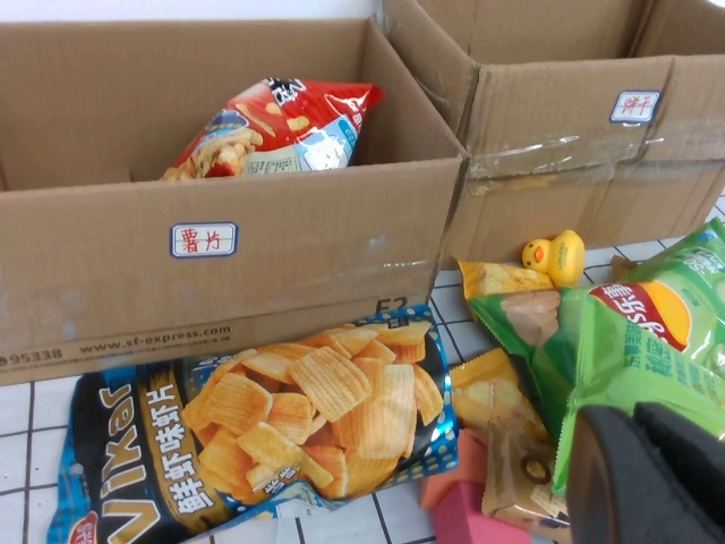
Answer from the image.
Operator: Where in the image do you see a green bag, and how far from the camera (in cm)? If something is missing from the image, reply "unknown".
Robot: (634, 329), 40 cm
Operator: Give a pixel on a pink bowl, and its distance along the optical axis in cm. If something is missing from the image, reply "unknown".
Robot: unknown
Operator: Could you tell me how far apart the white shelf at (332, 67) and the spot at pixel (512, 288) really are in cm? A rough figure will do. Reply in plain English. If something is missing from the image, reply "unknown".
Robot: unknown
